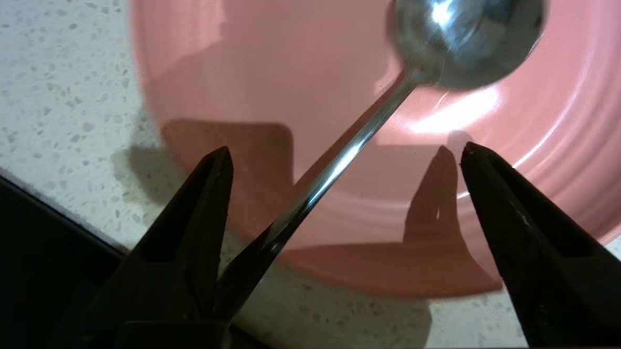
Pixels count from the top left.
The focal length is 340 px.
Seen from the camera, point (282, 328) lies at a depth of 0.145 m.
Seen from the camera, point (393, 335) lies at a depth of 0.140 m.
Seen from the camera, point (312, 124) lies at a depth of 0.138 m.
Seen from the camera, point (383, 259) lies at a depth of 0.133 m.
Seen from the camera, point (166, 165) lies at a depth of 0.145 m.
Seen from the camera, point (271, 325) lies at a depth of 0.145 m.
